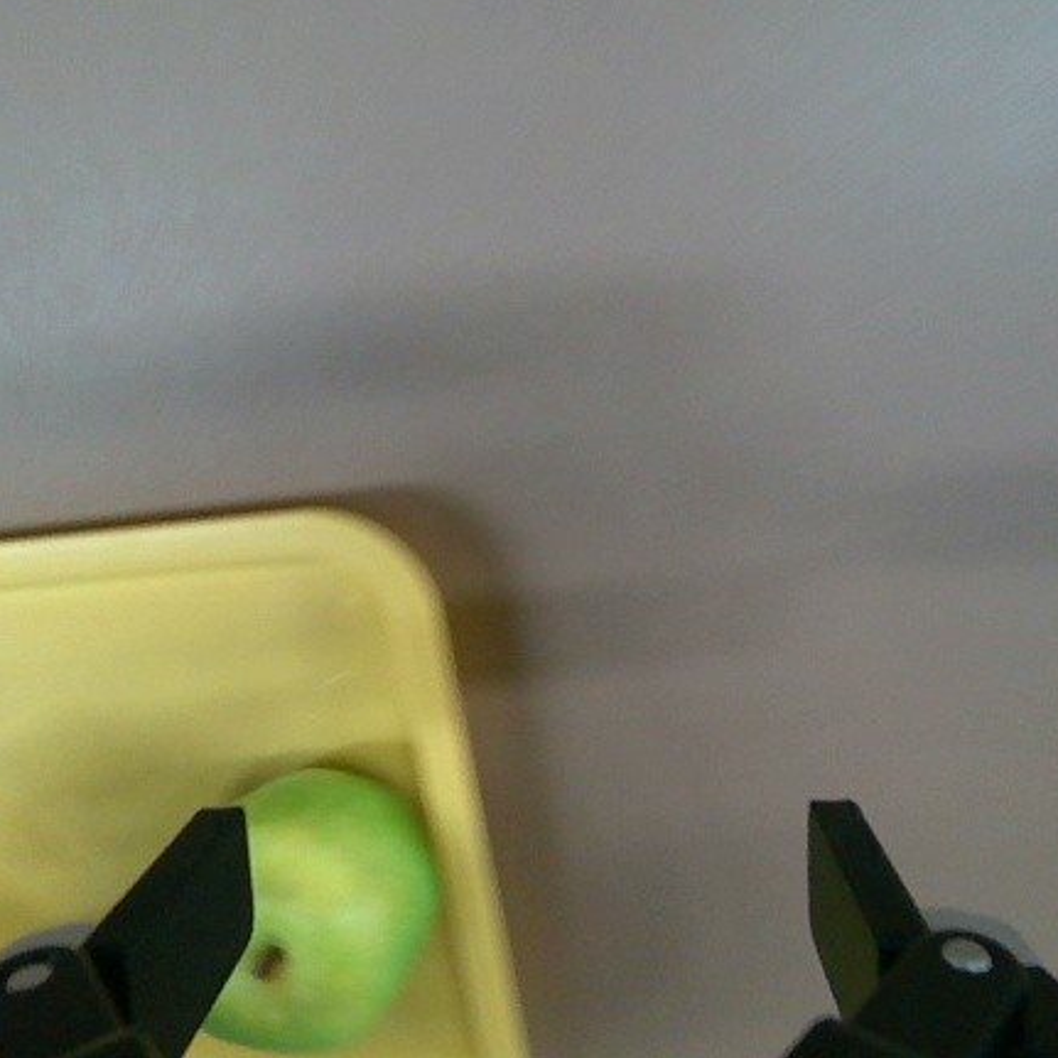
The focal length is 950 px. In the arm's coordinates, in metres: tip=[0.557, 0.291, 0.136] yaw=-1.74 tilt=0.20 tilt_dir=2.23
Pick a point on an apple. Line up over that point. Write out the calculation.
Apple: pixel (312, 907)
Spot straight below the gripper: (614, 549)
Gap right in the image ≈ -0.081 m
Gap up in the image ≈ -0.089 m
Image right, in the arm's axes = (cos(yaw), sin(yaw)) = (cos(-1.74), sin(-1.74)) = (-0.168, -0.986)
Image up, in the arm's axes = (-sin(yaw), cos(yaw)) = (0.986, -0.168)
Move = gap right * image right + gap up * image up = -0.081 * (-0.168, -0.986) + (-0.089) * (0.986, -0.168) = (-0.074, 0.095) m
New position = tip + move = (0.557, 0.291) + (-0.074, 0.095) = (0.483, 0.386) m
Distance to move = sqrt((-0.074)^2 + 0.095^2) = 0.120 m
Lined up to begin with (within 0.02 m)? 0.120 >= 0.02, so no
